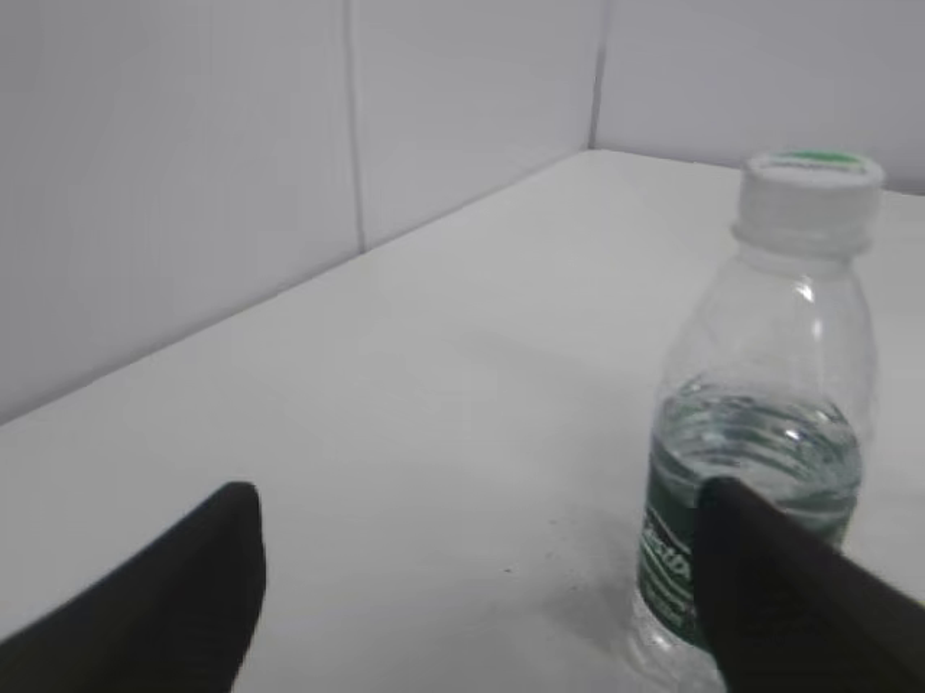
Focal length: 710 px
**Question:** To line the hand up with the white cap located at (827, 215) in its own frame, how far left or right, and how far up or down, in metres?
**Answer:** right: 0.088 m; up: 0.037 m

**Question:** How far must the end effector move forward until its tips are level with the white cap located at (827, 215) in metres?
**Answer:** approx. 0.078 m

